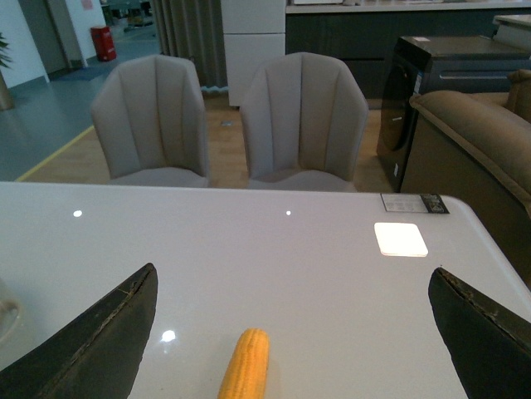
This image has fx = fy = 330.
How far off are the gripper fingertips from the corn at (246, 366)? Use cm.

31.8

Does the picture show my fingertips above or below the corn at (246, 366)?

above

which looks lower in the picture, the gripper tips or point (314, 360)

point (314, 360)

